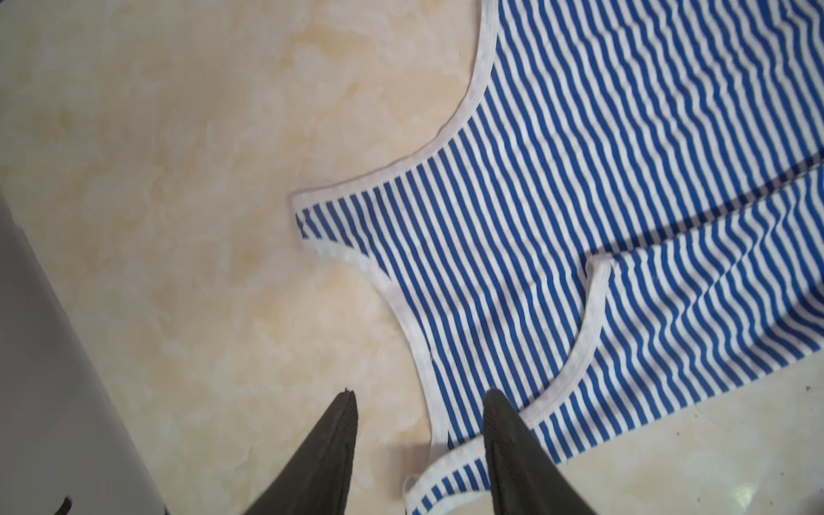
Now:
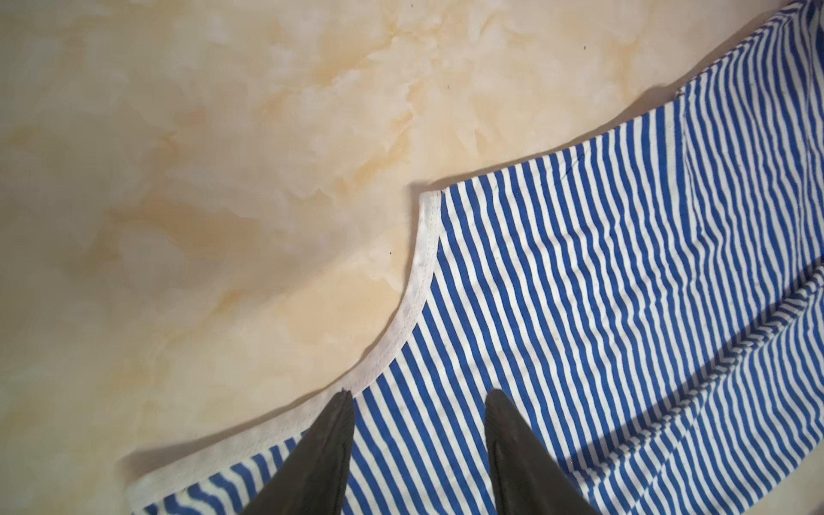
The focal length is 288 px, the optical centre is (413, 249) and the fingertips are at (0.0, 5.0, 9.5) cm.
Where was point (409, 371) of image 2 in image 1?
[473, 138]
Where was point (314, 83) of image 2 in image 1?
out of view
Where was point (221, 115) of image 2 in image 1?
out of view
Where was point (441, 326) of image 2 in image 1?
[500, 107]
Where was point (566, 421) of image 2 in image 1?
[624, 202]
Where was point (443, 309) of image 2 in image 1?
[501, 93]
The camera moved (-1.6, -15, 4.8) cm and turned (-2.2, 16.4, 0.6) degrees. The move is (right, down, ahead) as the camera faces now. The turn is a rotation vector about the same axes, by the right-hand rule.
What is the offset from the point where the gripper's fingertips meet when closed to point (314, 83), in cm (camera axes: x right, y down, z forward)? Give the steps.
In image 1: out of view, so can't triangulate
Estimated depth ≈ 14.9 cm
Right of the camera ≈ -5.1 cm
Down from the camera ≈ -8.0 cm
From the fingertips = (right, down, depth) − fingertips = (-5.1, -8.0, 14.9) − (0.0, 5.0, 9.5) = (-5.1, -13.0, 5.4) cm
Between the fingers? no
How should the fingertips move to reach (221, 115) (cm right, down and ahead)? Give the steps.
In image 1: out of view, so can't triangulate
Estimated depth ≈ 14.2 cm
Right of the camera ≈ -9.5 cm
Down from the camera ≈ -6.2 cm
From the fingertips = (right, down, depth) − fingertips = (-9.5, -6.2, 14.2) − (0.0, 5.0, 9.5) = (-9.5, -11.2, 4.7) cm
Between the fingers? no
